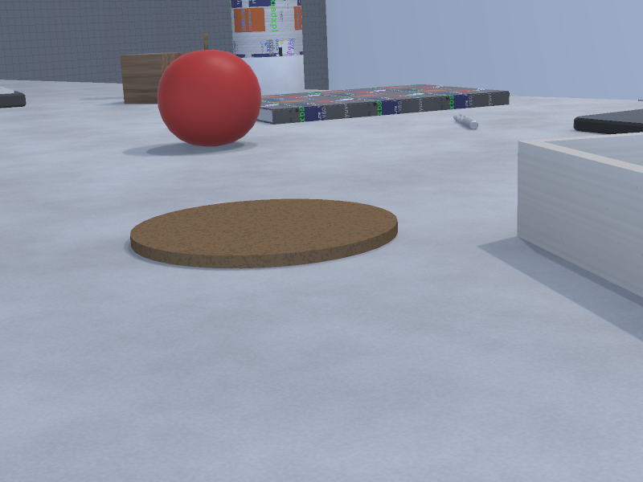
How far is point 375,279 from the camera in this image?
26.2 cm

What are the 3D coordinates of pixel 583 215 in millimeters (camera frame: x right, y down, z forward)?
(73, -7, 261)

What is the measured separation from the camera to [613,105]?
728 mm

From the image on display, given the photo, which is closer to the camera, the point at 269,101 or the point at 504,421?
the point at 504,421

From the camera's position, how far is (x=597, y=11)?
427.4 centimetres

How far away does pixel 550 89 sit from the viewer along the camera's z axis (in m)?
4.516

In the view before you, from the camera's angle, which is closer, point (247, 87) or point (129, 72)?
point (247, 87)

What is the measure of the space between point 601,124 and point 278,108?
0.242 metres

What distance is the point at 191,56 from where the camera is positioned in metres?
0.552

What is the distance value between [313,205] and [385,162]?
13.5 centimetres

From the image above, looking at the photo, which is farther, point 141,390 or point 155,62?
point 155,62

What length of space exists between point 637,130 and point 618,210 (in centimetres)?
31.5

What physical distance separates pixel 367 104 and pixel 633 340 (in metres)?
0.531

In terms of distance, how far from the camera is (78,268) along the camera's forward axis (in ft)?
0.942

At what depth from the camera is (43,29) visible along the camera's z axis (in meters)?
4.174

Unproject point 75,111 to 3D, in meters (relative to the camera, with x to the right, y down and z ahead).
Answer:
(-0.234, -0.124, 0.886)

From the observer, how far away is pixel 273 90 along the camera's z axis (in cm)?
99.2

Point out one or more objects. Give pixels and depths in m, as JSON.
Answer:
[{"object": "book", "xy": [374, 102], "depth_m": 0.722}]
